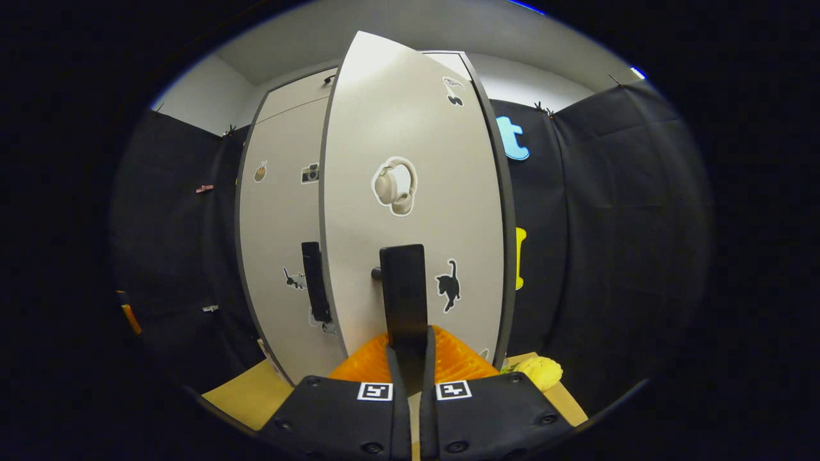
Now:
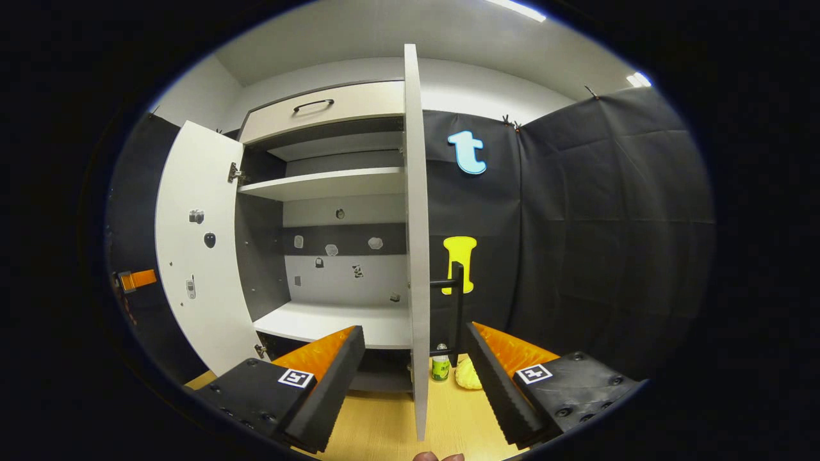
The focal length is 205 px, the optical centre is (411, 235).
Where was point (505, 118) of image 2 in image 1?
[537, 105]
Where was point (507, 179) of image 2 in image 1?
[549, 166]
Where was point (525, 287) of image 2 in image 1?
[574, 281]
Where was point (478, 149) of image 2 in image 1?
[519, 135]
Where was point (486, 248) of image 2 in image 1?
[536, 239]
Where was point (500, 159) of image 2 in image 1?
[540, 146]
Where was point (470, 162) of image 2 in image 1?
[513, 148]
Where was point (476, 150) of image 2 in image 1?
[517, 135]
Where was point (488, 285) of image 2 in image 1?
[537, 280]
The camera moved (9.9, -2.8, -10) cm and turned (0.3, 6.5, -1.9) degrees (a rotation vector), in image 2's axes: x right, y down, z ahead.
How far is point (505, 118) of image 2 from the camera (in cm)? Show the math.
Match in image 1: (537, 105)
Lens distortion: too large to triangulate
Depth by eye ≈ 103.7 cm
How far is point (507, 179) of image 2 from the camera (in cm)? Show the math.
Match in image 1: (549, 166)
Lens distortion: too large to triangulate
Depth by eye ≈ 101.4 cm
